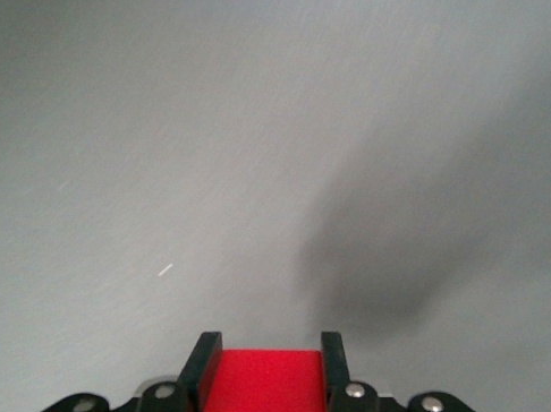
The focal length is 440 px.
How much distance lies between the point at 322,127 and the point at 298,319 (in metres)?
0.091

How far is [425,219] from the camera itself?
192 millimetres

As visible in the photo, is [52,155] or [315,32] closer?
[315,32]

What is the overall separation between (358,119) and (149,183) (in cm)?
10.1

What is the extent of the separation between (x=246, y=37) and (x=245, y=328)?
5.31 inches

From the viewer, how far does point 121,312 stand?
22.2 cm

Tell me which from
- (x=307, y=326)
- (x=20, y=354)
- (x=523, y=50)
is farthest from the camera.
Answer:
(x=20, y=354)

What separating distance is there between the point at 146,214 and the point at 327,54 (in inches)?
4.36

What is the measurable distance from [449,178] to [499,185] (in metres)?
0.021

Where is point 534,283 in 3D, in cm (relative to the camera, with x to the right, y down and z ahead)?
(11.5, 3.4, 19.0)

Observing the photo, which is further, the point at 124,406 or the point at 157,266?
the point at 157,266

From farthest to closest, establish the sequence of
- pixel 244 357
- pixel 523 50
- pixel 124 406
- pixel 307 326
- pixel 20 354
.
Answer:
pixel 20 354 → pixel 307 326 → pixel 523 50 → pixel 244 357 → pixel 124 406

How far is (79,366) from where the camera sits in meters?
0.231

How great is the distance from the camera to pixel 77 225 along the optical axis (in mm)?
218

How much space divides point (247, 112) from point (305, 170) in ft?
0.119

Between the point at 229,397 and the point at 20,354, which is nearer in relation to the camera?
the point at 229,397

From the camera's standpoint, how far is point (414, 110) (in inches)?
7.28

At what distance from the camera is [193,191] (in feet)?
0.676

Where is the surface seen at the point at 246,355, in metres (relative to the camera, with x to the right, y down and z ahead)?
(-0.009, 0.050, 0.146)

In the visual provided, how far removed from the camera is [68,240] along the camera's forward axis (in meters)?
0.220

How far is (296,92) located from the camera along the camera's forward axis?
0.191 m

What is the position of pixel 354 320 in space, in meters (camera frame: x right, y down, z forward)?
(0.037, 0.054, 0.205)

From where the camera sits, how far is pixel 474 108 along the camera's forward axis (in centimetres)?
18.1
